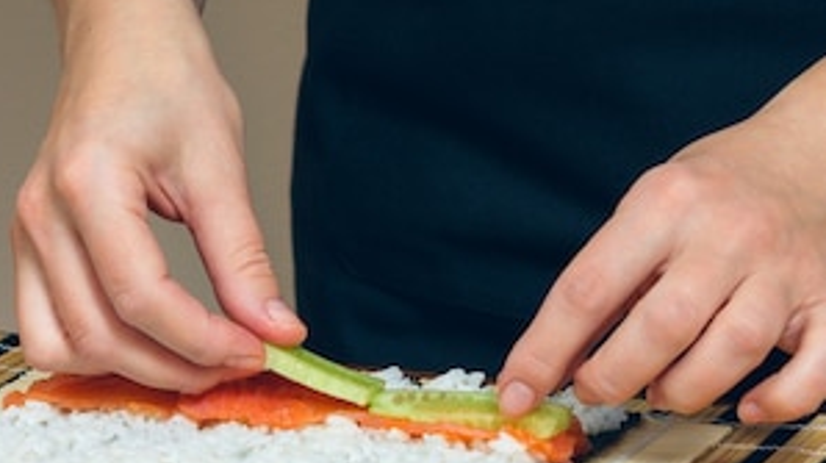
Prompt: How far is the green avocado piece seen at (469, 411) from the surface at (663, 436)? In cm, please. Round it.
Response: Looks like 8 centimeters.

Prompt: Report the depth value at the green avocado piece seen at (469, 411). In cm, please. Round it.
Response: Somewhere near 135 centimeters.

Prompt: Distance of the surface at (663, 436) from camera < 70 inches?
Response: yes

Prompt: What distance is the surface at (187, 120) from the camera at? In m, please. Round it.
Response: That's 1.42 meters.

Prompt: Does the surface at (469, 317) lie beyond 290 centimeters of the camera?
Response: no

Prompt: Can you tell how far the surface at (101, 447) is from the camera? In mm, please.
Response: It's roughly 1322 millimeters from the lens.

